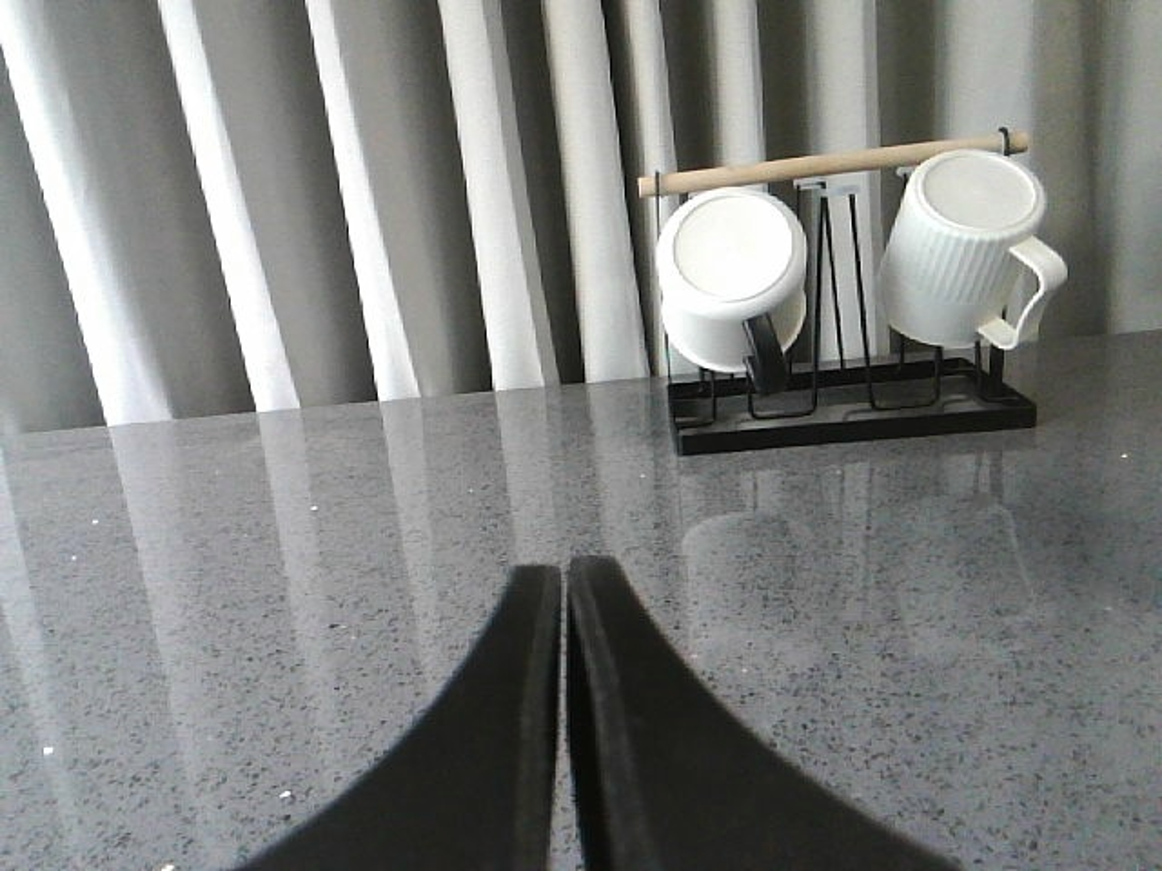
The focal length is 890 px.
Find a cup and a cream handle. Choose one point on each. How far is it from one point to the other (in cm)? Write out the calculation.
Cup: at (963, 245), depth: about 51.4 cm
Cream handle: at (1046, 264), depth: about 50.4 cm
Difference across the image: about 4.4 cm
Depth difference = 51.4 - 50.4 = 1.0 cm
Total distance = sqrt(difference across the image^2 + depth difference^2) = sqrt(4.4^2 + 1.0^2) = 4.5 cm
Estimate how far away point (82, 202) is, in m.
0.760
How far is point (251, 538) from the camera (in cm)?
53.2
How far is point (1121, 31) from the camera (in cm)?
70.3
